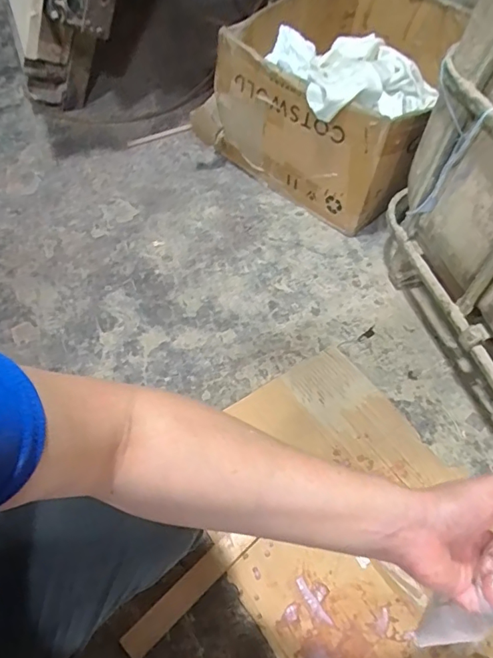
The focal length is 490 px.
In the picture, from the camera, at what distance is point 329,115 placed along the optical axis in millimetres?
896

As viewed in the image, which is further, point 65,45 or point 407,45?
point 407,45

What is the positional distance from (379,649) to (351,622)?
1.67 inches

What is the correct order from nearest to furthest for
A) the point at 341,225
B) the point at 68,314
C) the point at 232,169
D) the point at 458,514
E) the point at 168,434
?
1. the point at 168,434
2. the point at 458,514
3. the point at 68,314
4. the point at 341,225
5. the point at 232,169

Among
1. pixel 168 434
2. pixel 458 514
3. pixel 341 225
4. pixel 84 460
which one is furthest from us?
pixel 341 225

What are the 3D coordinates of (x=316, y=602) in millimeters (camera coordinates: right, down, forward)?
(91, 353, 620)

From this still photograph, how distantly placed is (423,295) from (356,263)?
145 mm

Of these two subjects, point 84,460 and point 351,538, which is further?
point 351,538

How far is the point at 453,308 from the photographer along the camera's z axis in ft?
2.62

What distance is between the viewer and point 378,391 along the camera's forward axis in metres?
0.82

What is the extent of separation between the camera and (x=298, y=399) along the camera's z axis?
795mm

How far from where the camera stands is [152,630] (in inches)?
23.08

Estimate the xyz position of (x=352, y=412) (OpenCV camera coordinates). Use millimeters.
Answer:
(169, 134, 785)

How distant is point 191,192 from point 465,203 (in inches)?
23.26

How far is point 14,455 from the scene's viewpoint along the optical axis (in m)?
0.21

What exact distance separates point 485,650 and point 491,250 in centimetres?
52.1

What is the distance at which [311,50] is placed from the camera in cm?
117.7

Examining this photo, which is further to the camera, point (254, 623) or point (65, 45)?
point (65, 45)

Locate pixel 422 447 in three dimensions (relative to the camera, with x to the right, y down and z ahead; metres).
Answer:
(0.274, 0.186, 0.768)

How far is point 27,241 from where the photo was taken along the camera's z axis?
973mm

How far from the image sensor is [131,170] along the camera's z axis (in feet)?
3.76

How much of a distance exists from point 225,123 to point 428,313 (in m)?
0.61

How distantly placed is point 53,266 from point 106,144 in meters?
0.47
